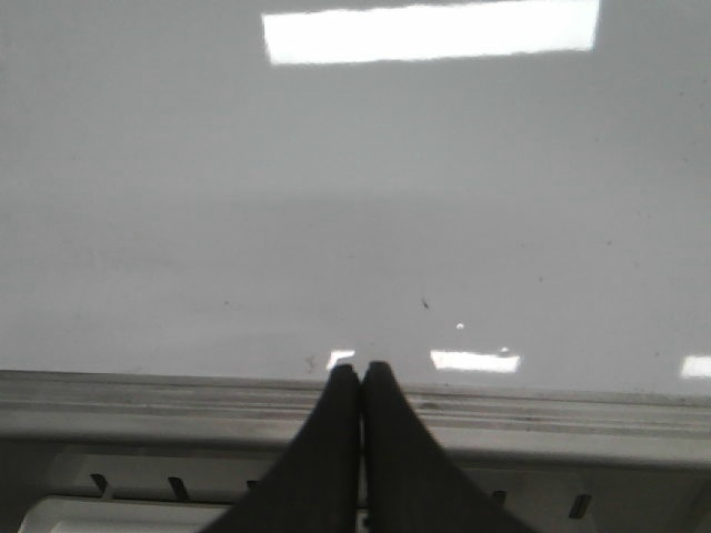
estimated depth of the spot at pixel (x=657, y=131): 18cm
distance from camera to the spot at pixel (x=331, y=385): 10cm
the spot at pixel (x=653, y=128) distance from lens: 18cm
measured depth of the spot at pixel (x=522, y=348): 17cm
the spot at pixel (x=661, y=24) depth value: 18cm
